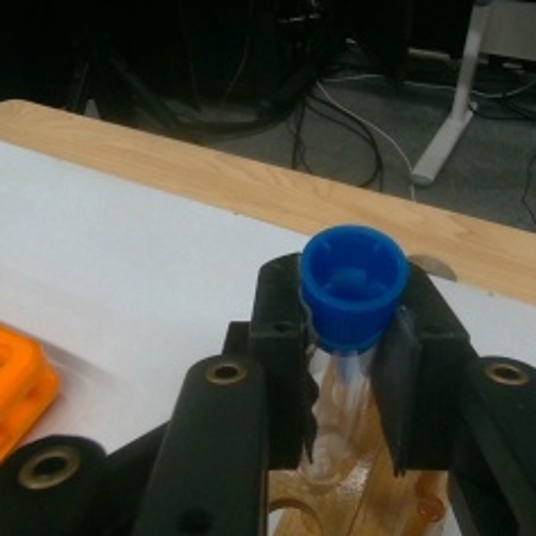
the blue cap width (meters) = 0.017
